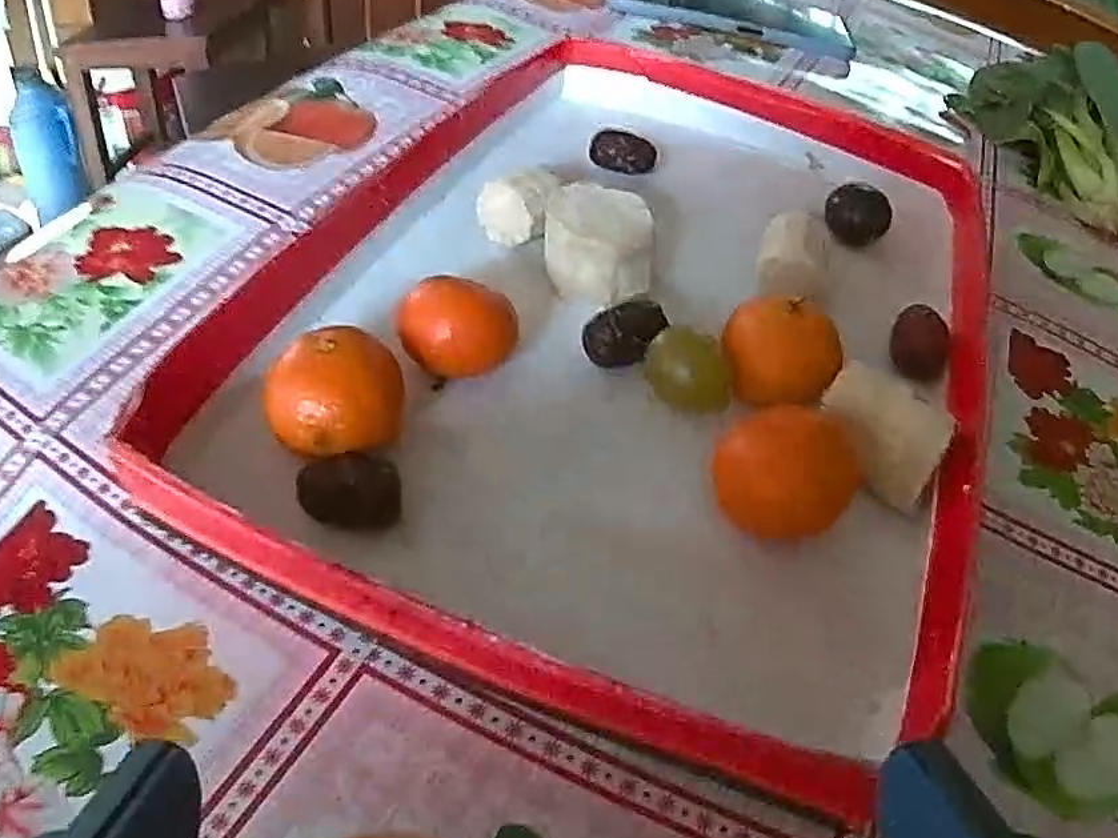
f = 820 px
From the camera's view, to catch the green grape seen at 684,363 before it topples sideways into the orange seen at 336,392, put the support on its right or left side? left
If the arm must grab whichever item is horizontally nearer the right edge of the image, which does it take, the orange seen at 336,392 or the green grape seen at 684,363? the green grape
